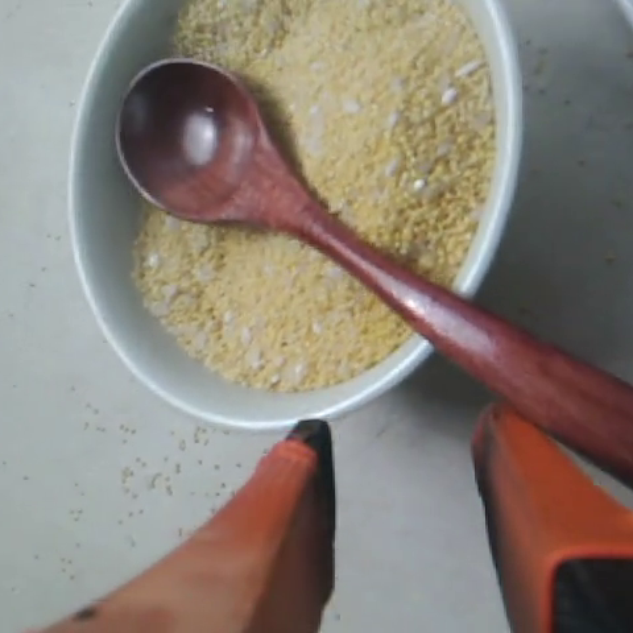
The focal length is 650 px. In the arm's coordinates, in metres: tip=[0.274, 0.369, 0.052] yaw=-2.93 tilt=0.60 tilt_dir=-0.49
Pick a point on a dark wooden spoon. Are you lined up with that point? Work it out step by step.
Dark wooden spoon: at (199, 154)
Going straight down, the gripper lands at: (511, 419)
Offset right in the picture ≈ -0.071 m
Offset up in the picture ≈ 0.068 m
Picture right, in the arm's axes = (cos(yaw), sin(yaw)) = (cos(-2.93), sin(-2.93)) = (-0.978, -0.210)
Picture up, in the arm's axes = (-sin(yaw), cos(yaw)) = (0.210, -0.978)
Move = offset right × picture right + offset up × picture up = -0.071 × (-0.978, -0.210) + 0.068 × (0.210, -0.978) = (0.084, -0.052) m
Goal = tip + move = (0.274, 0.369) + (0.084, -0.052) = (0.358, 0.317) m
Distance to move = √(0.084² + (-0.052)²) = 0.099 m
Lined up (within 0.02 m)? 0.099 ≥ 0.02, so no
